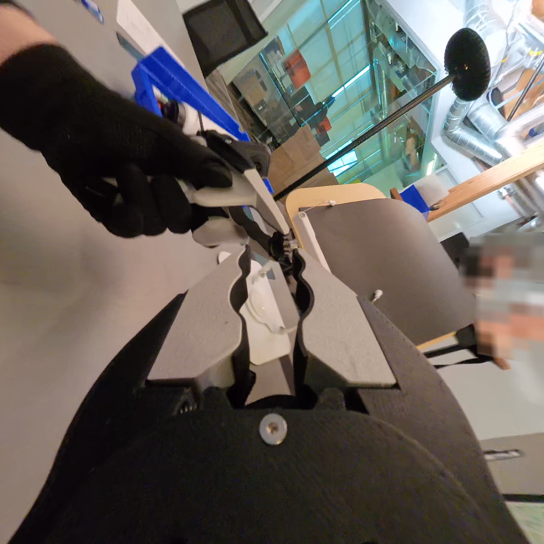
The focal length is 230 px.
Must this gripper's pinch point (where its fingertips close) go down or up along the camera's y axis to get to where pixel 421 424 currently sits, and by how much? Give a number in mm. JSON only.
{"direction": "down", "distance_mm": 51}

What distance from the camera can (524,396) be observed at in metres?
3.152

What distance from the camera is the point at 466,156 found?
3.347 m

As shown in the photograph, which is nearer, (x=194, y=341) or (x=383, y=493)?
(x=383, y=493)

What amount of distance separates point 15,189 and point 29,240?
55mm

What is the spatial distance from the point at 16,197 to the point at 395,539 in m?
0.336

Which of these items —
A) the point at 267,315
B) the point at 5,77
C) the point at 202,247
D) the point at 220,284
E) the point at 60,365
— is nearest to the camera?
the point at 220,284

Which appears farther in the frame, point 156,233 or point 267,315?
point 267,315

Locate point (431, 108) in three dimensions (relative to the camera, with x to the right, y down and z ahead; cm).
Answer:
(219.4, -224.9, 314.3)

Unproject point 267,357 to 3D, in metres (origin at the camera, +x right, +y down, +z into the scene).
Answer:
(-0.008, 0.159, 0.424)

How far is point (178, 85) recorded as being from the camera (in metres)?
0.472

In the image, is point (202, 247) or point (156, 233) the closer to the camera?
point (156, 233)

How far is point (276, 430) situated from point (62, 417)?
21.9 centimetres

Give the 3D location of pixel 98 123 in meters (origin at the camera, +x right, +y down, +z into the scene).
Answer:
(-0.124, -0.105, 0.162)

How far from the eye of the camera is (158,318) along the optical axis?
0.082 m

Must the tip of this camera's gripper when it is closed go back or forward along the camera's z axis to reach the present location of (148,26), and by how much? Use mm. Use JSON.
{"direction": "forward", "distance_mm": 550}

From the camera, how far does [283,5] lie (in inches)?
146.91

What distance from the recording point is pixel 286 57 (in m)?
4.314

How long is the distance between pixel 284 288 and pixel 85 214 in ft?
1.548

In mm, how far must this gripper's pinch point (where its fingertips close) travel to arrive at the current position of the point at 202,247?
297

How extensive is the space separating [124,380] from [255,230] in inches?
6.53

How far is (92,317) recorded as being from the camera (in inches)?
8.78

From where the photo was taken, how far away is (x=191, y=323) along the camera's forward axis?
80 millimetres

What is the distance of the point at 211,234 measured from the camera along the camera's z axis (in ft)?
0.680

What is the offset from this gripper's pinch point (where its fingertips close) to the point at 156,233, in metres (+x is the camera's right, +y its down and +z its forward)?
(-0.104, -0.019, 0.051)

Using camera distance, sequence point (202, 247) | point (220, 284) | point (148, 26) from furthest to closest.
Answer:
point (148, 26), point (202, 247), point (220, 284)
